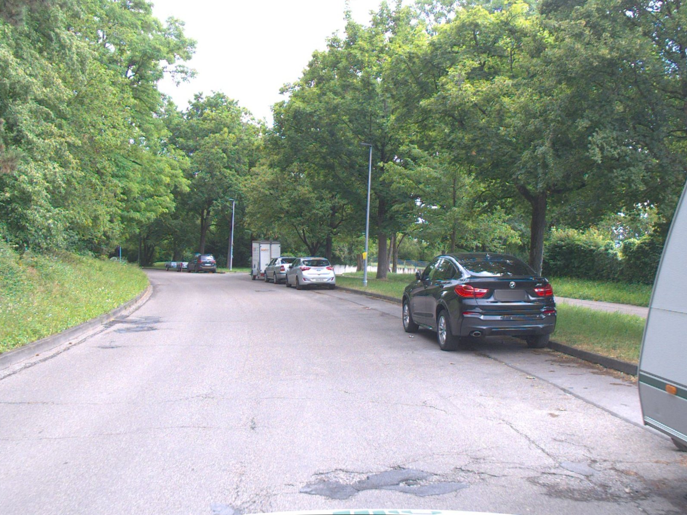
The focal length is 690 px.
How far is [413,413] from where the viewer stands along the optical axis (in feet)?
22.5

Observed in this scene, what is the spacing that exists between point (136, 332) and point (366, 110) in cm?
1763

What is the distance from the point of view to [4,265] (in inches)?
589

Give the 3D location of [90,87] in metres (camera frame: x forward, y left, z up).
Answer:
(25.53, 9.28, 5.95)

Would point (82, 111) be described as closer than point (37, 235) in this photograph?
No

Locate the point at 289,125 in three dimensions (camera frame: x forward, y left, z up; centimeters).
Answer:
(3212, 250, 585)

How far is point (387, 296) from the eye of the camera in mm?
25465

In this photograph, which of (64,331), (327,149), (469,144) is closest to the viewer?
(64,331)

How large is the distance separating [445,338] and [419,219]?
1465 cm

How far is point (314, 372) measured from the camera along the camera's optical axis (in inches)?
372

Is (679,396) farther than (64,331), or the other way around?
(64,331)

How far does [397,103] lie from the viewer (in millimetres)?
19129

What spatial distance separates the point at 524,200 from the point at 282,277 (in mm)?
19531

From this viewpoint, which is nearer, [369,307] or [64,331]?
[64,331]

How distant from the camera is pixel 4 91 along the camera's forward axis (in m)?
16.2

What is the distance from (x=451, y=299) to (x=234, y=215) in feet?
197

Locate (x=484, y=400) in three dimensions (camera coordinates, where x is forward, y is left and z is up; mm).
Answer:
(7594, -1554, -1491)

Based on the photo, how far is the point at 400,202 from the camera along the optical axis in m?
31.3

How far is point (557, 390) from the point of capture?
8199 millimetres

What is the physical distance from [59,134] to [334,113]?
38.9 ft

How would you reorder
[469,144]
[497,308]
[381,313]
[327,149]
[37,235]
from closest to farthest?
[497,308] < [469,144] < [37,235] < [381,313] < [327,149]

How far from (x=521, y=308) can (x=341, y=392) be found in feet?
15.0

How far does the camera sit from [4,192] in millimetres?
16684
